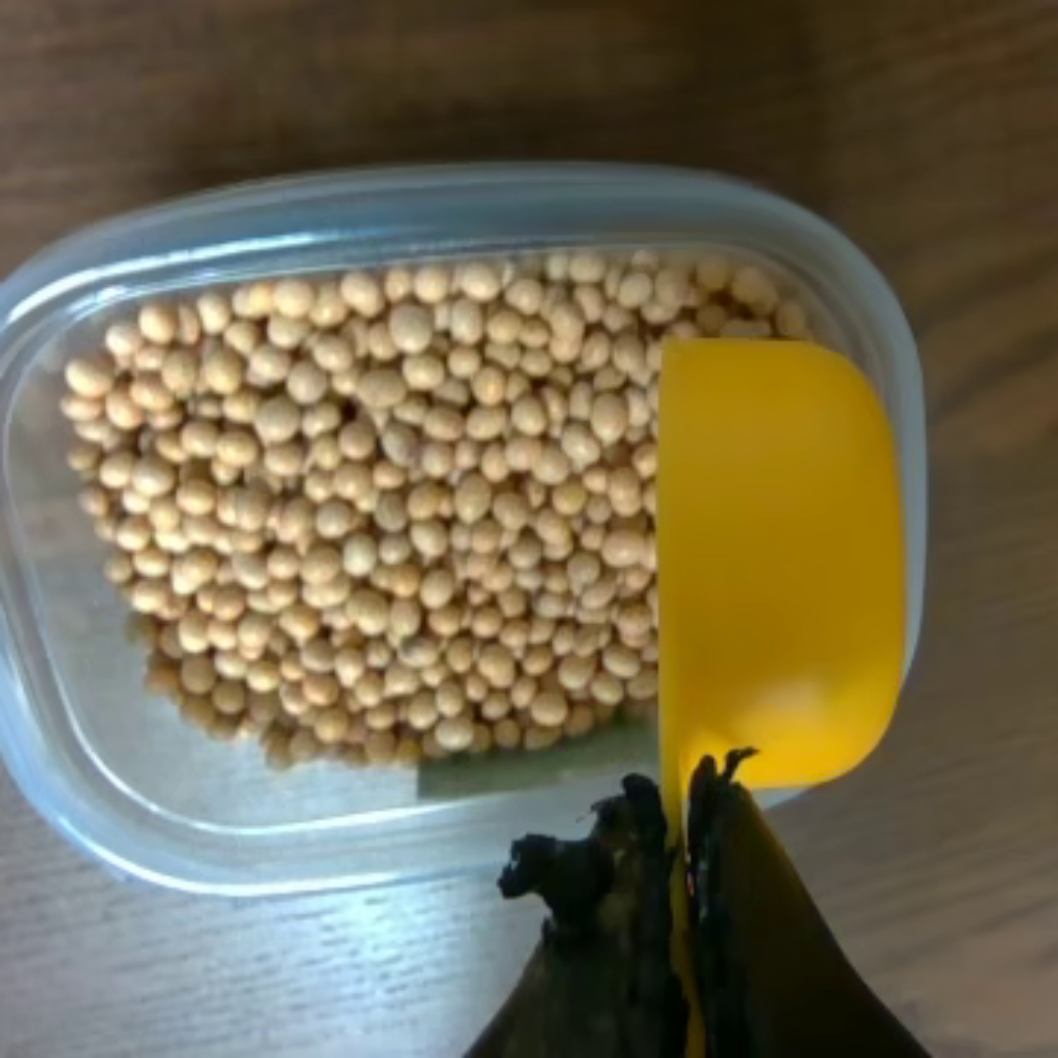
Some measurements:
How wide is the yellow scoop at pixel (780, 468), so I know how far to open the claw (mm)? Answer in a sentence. The yellow scoop at pixel (780, 468) is approximately 28 millimetres in width.
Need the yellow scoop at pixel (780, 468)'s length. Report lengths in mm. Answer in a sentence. A ruler laid along the yellow scoop at pixel (780, 468) would read about 53 millimetres.
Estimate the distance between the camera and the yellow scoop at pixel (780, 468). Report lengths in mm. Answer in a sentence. The yellow scoop at pixel (780, 468) lies at roughly 108 millimetres from the camera.
